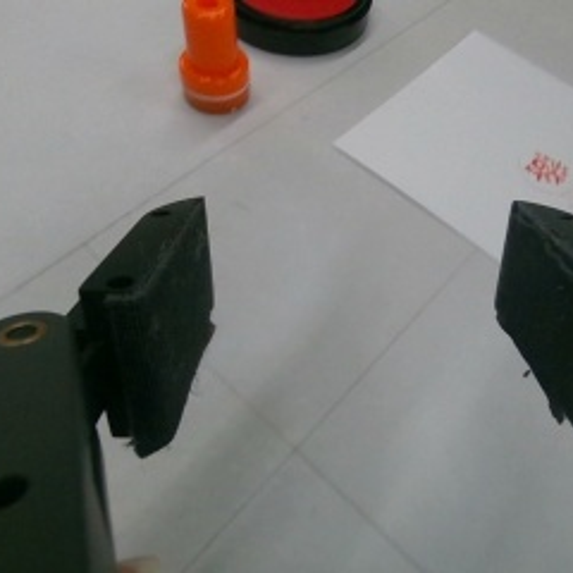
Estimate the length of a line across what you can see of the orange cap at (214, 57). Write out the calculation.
Real span: about 2.4 cm
Edge pixels: (180, 57), (247, 57)
Apparent span = 247 - 180 = 67 px
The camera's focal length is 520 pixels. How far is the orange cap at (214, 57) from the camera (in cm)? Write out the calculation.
Distance = focal length * real span / apparent span = 520 * 2.4 / 67 = 18.6 cm
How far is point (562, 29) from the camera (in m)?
0.251
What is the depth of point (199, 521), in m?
0.125
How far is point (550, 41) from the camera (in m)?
0.244
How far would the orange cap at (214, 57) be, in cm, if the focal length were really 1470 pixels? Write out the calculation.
Distance = focal length * real span / apparent span = 1470 * 2.4 / 67 = 52.7 cm
